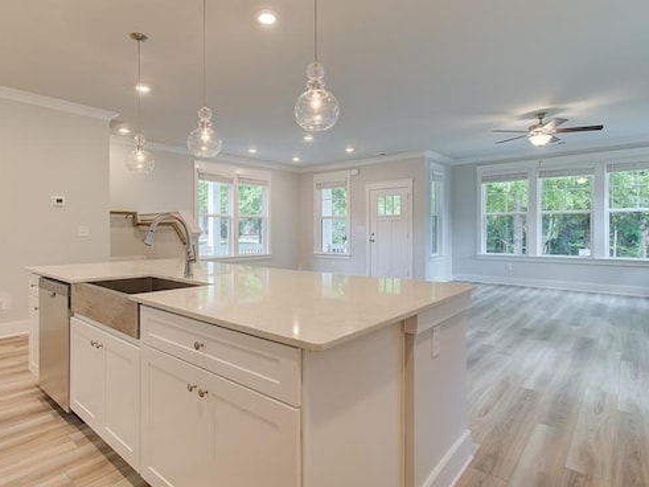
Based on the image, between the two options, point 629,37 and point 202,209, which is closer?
point 629,37

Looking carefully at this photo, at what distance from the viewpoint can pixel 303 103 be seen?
2173 millimetres

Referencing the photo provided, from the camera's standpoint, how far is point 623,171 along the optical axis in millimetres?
6868

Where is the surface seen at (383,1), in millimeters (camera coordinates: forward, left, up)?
(2430, -372, 1544)

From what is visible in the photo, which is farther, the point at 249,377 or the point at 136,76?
the point at 136,76

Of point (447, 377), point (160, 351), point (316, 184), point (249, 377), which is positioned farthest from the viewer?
point (316, 184)

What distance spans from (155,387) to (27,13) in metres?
2.60

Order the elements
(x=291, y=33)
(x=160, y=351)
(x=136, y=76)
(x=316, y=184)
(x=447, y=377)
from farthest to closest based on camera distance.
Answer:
(x=316, y=184)
(x=136, y=76)
(x=291, y=33)
(x=447, y=377)
(x=160, y=351)

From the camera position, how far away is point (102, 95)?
3859 mm

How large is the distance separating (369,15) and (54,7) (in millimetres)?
2067

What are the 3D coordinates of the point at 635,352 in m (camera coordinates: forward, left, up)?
(3.85, -2.87, -1.01)

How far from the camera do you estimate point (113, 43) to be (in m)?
2.76

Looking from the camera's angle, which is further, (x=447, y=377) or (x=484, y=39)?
(x=484, y=39)

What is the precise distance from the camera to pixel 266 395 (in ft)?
3.89

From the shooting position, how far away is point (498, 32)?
290 cm

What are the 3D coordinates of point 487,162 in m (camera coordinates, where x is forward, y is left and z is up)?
(8.08, -3.29, 1.68)

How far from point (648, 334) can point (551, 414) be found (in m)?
2.80

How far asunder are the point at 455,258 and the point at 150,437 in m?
7.88

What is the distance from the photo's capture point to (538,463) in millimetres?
2079

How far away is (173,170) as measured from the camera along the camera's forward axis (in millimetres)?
6340

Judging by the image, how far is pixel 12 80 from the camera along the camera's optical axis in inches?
134

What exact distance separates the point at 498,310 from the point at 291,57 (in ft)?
14.4

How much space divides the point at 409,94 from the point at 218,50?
7.11 feet
